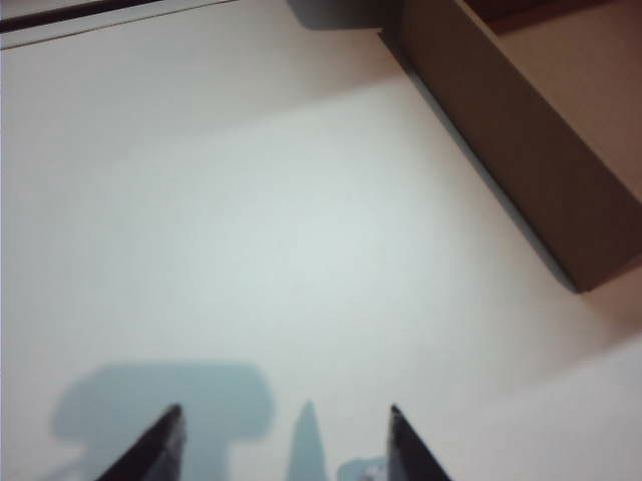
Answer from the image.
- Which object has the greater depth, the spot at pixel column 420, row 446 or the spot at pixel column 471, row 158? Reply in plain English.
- Measured from the camera, the farther of the spot at pixel column 420, row 446 and the spot at pixel column 471, row 158 is the spot at pixel column 471, row 158.
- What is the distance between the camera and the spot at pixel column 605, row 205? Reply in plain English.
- From the viewpoint of this photo, the spot at pixel column 605, row 205 is 18.5 cm away.
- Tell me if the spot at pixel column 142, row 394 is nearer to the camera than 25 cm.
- yes
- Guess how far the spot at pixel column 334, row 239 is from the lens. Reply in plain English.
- The distance between the lens and the spot at pixel column 334, row 239 is 23.0 cm.
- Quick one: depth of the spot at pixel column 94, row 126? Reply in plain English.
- The distance from the camera to the spot at pixel column 94, row 126 is 25.8 cm.
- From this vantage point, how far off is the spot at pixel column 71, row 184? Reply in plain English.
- Looking through the camera, the spot at pixel column 71, row 184 is about 24.0 cm away.
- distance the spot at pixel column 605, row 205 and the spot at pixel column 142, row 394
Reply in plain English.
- In the real scene, the spot at pixel column 605, row 205 and the spot at pixel column 142, row 394 are separated by 20.6 cm, point to point.
